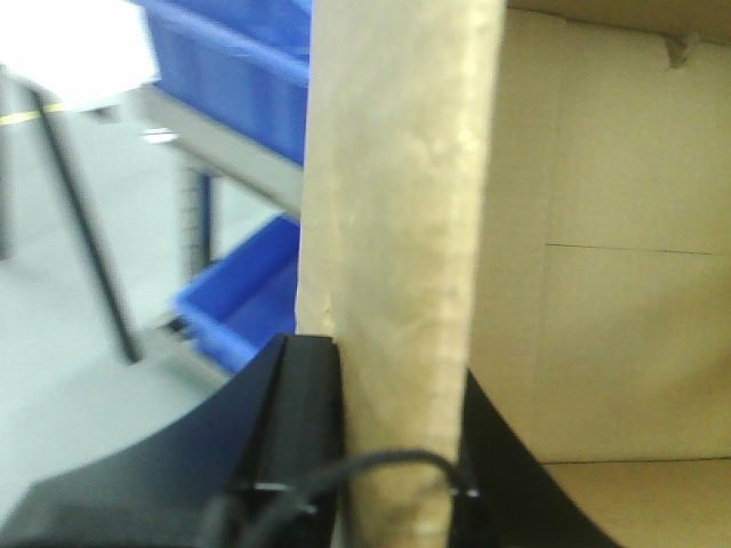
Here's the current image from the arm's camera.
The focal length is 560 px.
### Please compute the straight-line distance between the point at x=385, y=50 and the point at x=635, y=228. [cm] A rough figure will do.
~30 centimetres

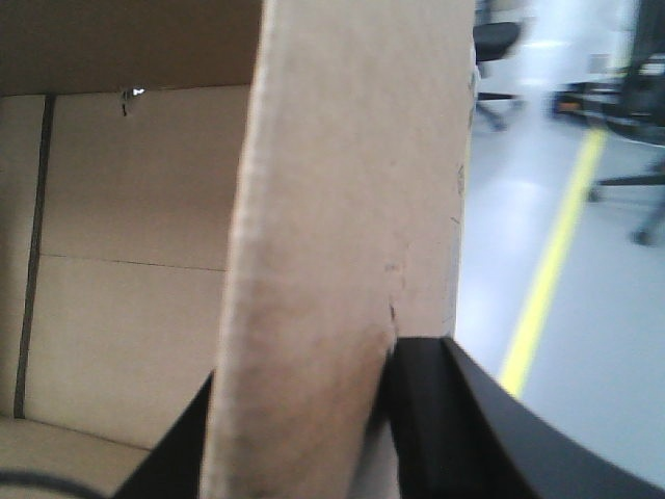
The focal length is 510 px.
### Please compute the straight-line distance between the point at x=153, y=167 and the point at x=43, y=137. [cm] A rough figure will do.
~11 centimetres

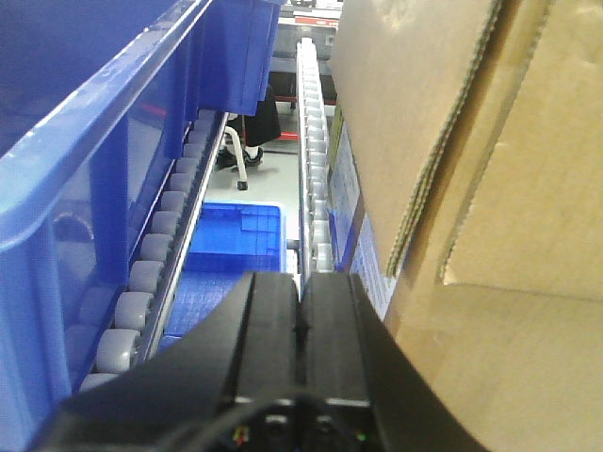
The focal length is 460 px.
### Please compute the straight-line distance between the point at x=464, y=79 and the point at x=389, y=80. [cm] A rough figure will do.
~9 centimetres

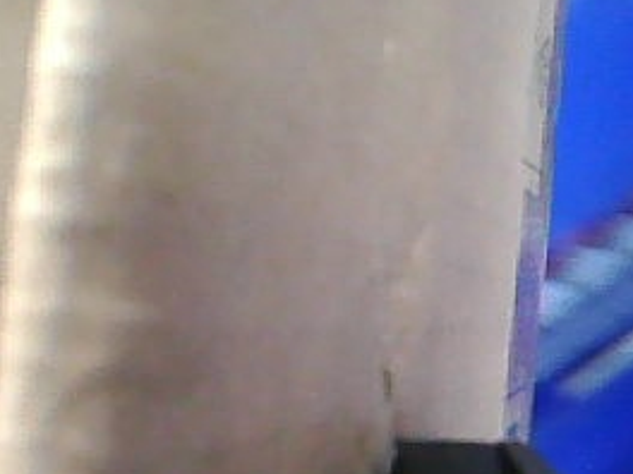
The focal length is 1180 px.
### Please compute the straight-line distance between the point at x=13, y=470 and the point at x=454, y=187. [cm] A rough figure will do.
~8 centimetres

